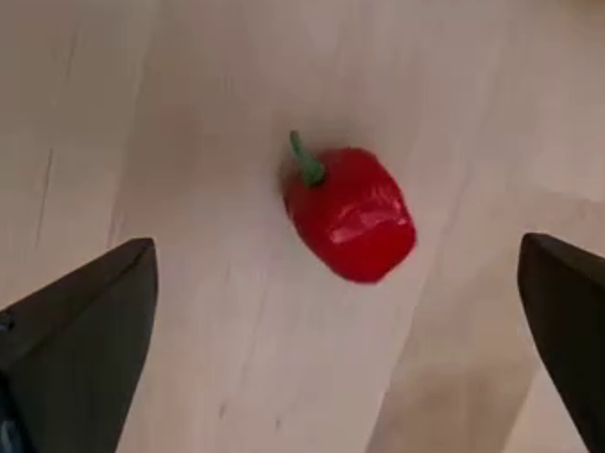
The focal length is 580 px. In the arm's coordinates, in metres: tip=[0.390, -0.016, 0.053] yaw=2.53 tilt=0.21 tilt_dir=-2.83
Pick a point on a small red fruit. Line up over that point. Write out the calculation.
Small red fruit: at (349, 213)
Spot straight below the gripper: (293, 209)
Error right in the image ≈ 0.013 m
Error up in the image ≈ 0.001 m
Image right, in the arm's axes = (cos(yaw), sin(yaw)) = (cos(2.53), sin(2.53)) = (-0.819, 0.574)
Image up, in the arm's axes = (-sin(yaw), cos(yaw)) = (-0.574, -0.819)
Move = error right · image right + error up · image up = 0.013 · (-0.819, 0.574) + 0.001 · (-0.574, -0.819) = (-0.011, 0.007) m
Goal = tip + move = (0.390, -0.016) + (-0.011, 0.007) = (0.379, -0.009) m
Distance to move = √((-0.011)² + 0.007²) = 0.013 m
Lined up before moving (within 0.02 m)? 0.013 < 0.02, so yes
